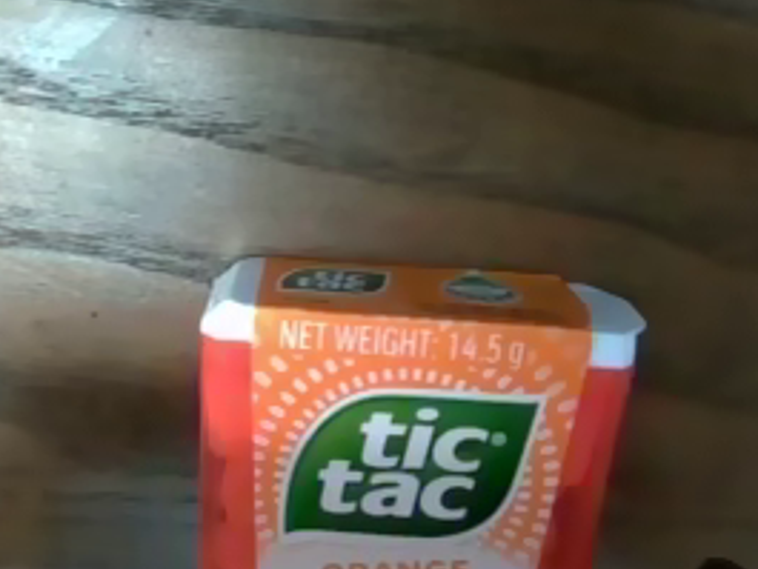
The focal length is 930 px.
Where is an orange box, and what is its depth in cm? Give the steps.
Pixel: (416, 387)
Endpoints: (204, 519), (596, 525)
Apparent size = √((596 - 204)² + (525 - 519)²) = 392 px
Real size ≈ 3.6 cm
Depth = focal length × real size / apparent size = 930 × 3.6 / 392 = 8.5 cm
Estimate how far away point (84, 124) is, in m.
0.090
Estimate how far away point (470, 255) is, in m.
0.093
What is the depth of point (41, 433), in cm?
10.0
